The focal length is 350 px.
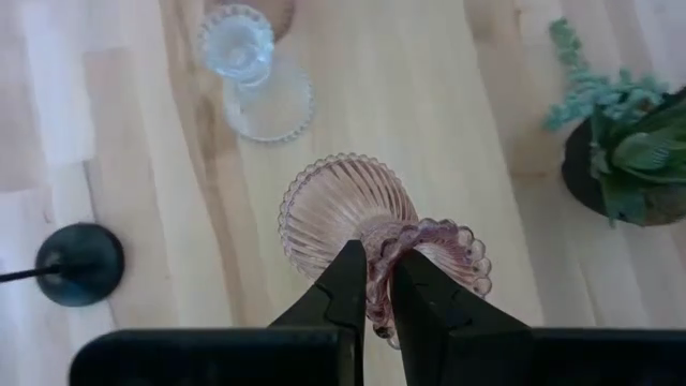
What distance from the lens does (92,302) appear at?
28.1 centimetres

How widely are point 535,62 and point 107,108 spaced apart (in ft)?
1.280

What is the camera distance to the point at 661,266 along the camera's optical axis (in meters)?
0.308

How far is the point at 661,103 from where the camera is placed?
0.781ft

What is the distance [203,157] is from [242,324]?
0.484 ft

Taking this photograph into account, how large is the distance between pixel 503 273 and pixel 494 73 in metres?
0.183

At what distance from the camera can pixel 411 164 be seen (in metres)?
0.265

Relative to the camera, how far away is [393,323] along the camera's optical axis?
99 mm

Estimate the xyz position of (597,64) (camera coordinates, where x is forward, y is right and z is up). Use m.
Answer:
(0.322, 0.236, 0.123)

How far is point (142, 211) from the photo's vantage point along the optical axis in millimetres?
297

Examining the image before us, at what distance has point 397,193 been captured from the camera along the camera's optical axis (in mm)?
141

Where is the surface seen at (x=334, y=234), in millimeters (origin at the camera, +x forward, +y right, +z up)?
(140, -4, -15)

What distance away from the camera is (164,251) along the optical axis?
0.294 meters

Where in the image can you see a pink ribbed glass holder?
(360, 220)

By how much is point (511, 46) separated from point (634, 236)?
205mm
